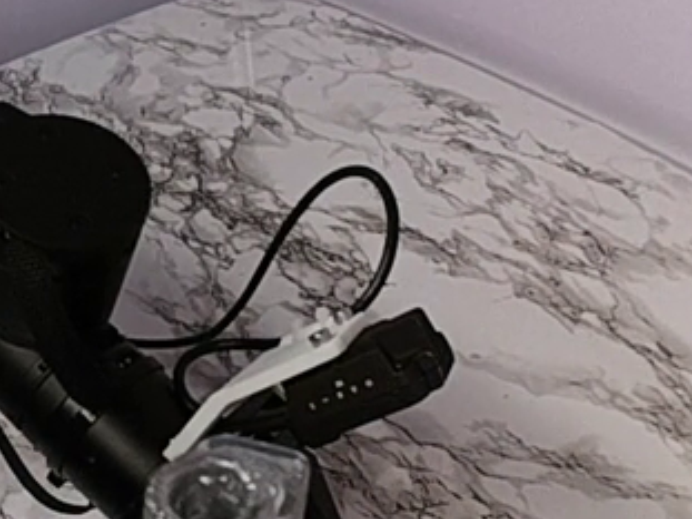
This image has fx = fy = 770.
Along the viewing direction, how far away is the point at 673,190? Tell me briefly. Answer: The point at 673,190 sits 0.577 m from the camera.
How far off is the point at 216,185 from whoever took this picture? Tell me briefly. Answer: The point at 216,185 sits 0.580 m from the camera.
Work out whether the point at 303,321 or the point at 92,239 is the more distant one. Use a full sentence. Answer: Comparing the point at 303,321 with the point at 92,239, the object at greater depth is the point at 303,321.
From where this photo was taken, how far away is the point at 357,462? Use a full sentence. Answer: The estimated depth of the point at 357,462 from the camera is 0.397 m.
